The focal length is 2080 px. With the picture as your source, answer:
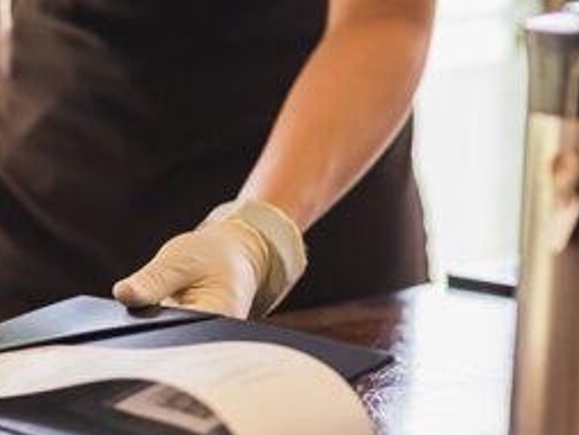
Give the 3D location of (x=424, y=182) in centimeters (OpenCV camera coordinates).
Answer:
(26, -7, 396)

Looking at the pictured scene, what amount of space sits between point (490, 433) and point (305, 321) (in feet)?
1.06

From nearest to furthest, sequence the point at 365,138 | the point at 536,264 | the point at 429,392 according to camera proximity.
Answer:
the point at 536,264 → the point at 429,392 → the point at 365,138

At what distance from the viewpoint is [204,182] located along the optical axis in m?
1.88

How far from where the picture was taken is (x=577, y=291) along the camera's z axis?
1.01m

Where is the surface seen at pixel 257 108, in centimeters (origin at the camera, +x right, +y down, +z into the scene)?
(-3, -10, 190)

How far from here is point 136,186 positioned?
187cm

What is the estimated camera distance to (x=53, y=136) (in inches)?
74.8

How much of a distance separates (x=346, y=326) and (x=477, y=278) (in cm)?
19

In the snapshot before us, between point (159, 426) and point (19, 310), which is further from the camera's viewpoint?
point (19, 310)

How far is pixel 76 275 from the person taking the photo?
1.87m

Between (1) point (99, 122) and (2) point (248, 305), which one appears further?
(1) point (99, 122)

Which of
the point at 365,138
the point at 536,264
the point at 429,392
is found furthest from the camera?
the point at 365,138

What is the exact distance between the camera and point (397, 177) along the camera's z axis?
6.39ft

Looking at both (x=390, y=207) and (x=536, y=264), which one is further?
(x=390, y=207)

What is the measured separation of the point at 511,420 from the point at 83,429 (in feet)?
0.75

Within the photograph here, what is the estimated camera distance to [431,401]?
1225 mm

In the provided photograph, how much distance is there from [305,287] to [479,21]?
2.18m

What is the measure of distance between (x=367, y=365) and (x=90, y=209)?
69 centimetres

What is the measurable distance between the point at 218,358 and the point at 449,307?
407 millimetres

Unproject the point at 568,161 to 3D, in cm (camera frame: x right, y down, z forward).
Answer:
(13, -3, 100)

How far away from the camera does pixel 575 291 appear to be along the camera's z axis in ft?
3.31

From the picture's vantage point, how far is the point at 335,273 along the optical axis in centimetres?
190
